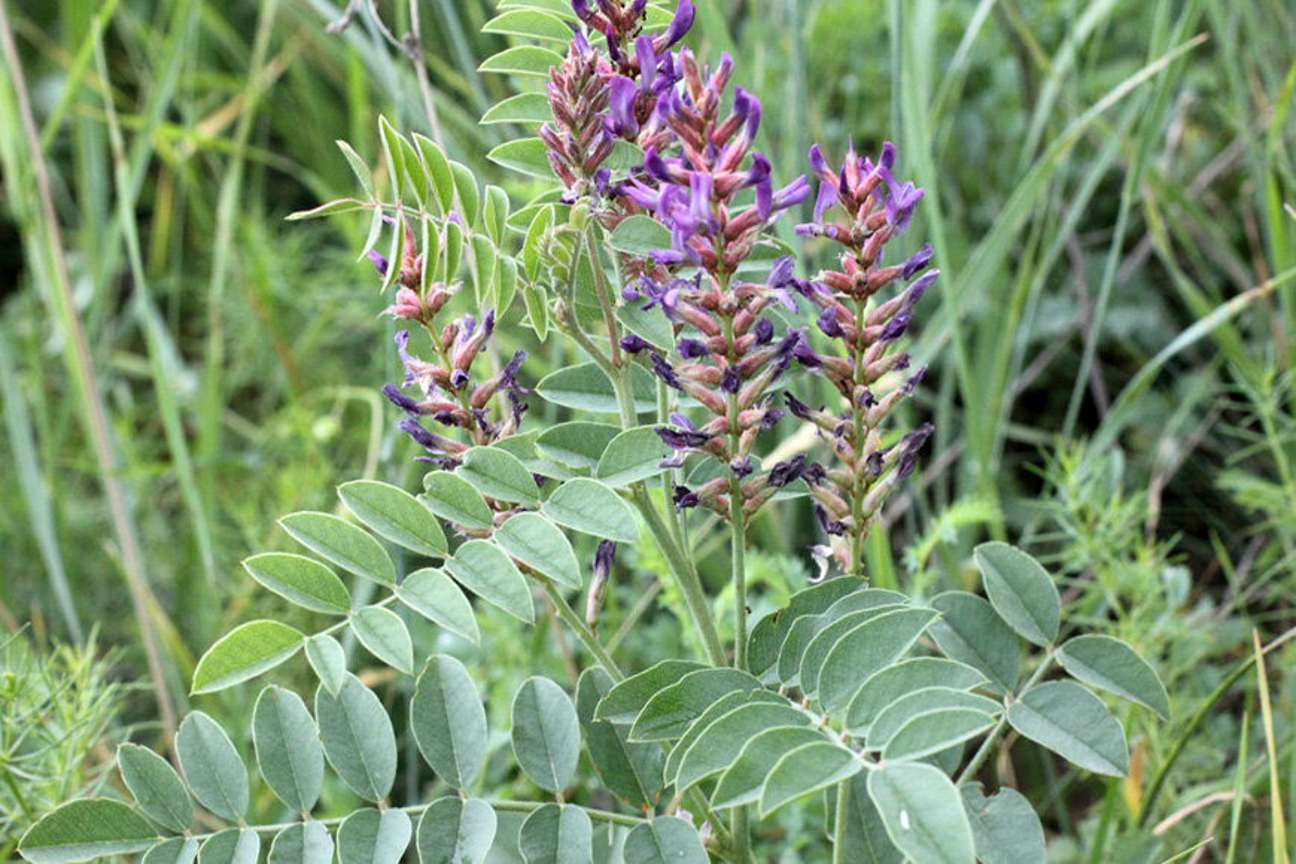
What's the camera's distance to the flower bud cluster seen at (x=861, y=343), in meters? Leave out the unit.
0.431

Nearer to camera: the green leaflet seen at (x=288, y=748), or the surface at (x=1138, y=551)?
green leaflet seen at (x=288, y=748)

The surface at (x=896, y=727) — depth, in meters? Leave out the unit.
0.390

